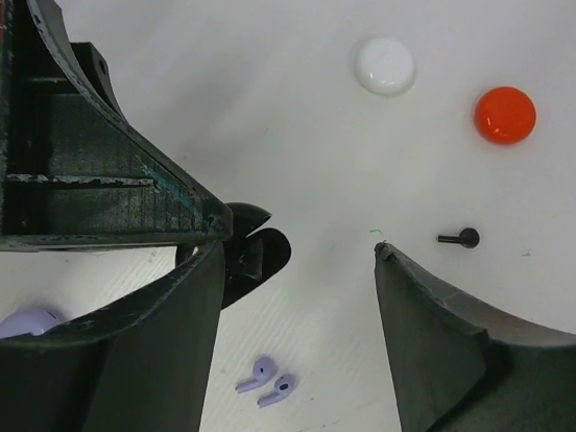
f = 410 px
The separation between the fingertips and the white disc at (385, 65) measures 240 millimetres.
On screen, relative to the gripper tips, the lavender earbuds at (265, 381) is lower.
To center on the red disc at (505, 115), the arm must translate right.
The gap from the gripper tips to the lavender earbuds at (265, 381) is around 189 millimetres.
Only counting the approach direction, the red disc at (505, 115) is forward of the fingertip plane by 183 millimetres.
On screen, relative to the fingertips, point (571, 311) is lower.
